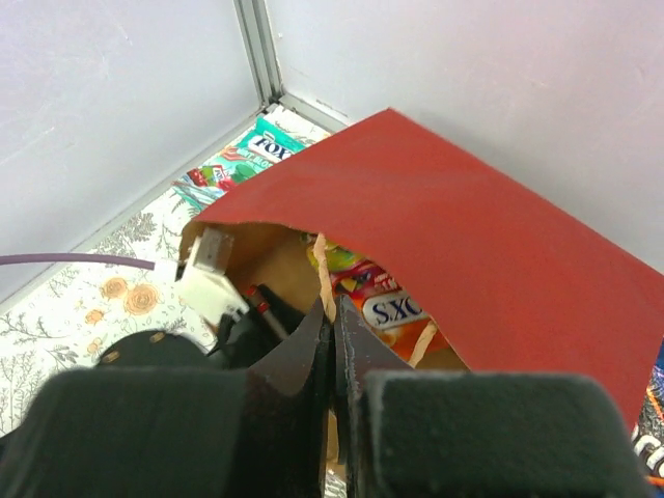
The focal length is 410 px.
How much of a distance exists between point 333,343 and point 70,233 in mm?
573

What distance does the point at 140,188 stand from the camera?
1.943 ft

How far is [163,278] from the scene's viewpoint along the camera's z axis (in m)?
0.48

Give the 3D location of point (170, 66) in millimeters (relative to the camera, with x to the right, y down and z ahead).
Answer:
(-215, -244, 525)

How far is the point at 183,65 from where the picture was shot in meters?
0.54

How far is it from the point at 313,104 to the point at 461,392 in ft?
2.15

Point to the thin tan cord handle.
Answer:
[323,265]

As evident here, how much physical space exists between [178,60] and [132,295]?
0.31 m

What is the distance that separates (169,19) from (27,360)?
0.43 metres

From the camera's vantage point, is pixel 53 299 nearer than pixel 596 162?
No

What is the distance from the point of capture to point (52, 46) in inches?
16.29

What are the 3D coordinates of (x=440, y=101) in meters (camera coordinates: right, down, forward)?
(0.121, -0.176, 0.467)

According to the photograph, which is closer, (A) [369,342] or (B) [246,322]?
(A) [369,342]

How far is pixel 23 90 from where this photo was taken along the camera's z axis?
0.42 m

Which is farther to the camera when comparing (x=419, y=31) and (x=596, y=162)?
(x=419, y=31)

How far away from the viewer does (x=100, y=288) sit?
480 mm

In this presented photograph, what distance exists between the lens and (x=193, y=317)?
0.46 metres

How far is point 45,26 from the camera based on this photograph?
1.314ft
